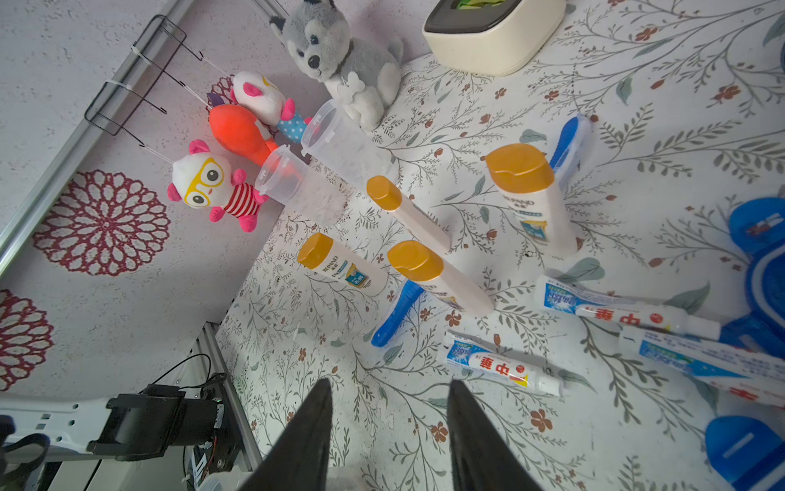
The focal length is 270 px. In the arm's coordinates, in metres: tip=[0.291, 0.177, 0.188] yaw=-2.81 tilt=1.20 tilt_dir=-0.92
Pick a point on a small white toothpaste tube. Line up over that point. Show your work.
Small white toothpaste tube: at (467, 355)
Spot straight below the gripper: (537, 428)
Error right in the picture ≈ -0.041 m
Error up in the picture ≈ 0.052 m
Picture right, in the arm's axes = (cos(yaw), sin(yaw)) = (cos(-2.81), sin(-2.81)) = (-0.946, -0.326)
Picture up, in the arm's axes = (-sin(yaw), cos(yaw)) = (0.326, -0.946)
Move = error right × picture right + error up × picture up = -0.041 × (-0.946, -0.326) + 0.052 × (0.326, -0.946) = (0.056, -0.036) m
New position = tip + move = (0.291, 0.177) + (0.056, -0.036) = (0.347, 0.141) m
Length of the move = √(0.056² + (-0.036)²) = 0.067 m
Lined up before moving (within 0.02 m)? 0.067 ≥ 0.02, so no
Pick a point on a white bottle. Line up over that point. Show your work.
White bottle: at (385, 195)
Spot straight below the gripper: (537, 428)
Error right in the picture ≈ -0.049 m
Error up in the picture ≈ 0.162 m
Picture right, in the arm's axes = (cos(yaw), sin(yaw)) = (cos(-2.81), sin(-2.81)) = (-0.946, -0.326)
Picture up, in the arm's axes = (-sin(yaw), cos(yaw)) = (0.326, -0.946)
Move = error right × picture right + error up × picture up = -0.049 × (-0.946, -0.326) + 0.162 × (0.326, -0.946) = (0.099, -0.137) m
New position = tip + move = (0.291, 0.177) + (0.099, -0.137) = (0.390, 0.040) m
Length of the move = √(0.099² + (-0.137)²) = 0.169 m
Lined up before moving (within 0.02 m)? 0.169 ≥ 0.02, so no
